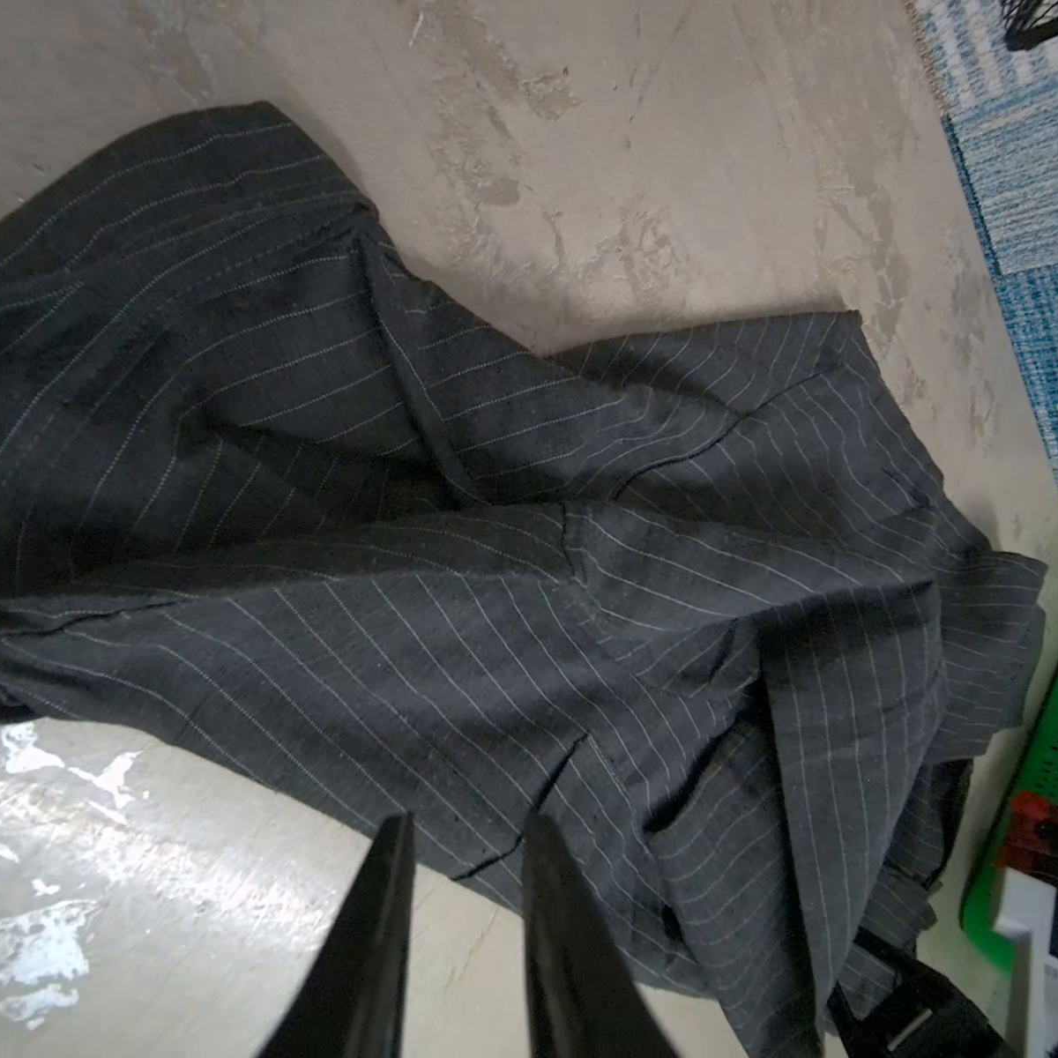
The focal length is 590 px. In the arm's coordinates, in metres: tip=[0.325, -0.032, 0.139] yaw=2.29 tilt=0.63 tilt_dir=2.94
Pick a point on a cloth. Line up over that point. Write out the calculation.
Cloth: at (194, 490)
Going straight down, the gripper lands at: (295, 657)
Error right in the image ≈ -0.026 m
Error up in the image ≈ 0.049 m
Image right, in the arm's axes = (cos(yaw), sin(yaw)) = (cos(2.29), sin(2.29)) = (-0.659, 0.752)
Image up, in the arm's axes = (-sin(yaw), cos(yaw)) = (-0.752, -0.659)
Move = error right × image right + error up × image up = -0.026 × (-0.659, 0.752) + 0.049 × (-0.752, -0.659) = (-0.020, -0.052) m
New position = tip + move = (0.325, -0.032) + (-0.020, -0.052) = (0.305, -0.084) m
Distance to move = √((-0.020)² + (-0.052)²) = 0.056 m
Lined up before moving (within 0.02 m)? 0.056 ≥ 0.02, so no
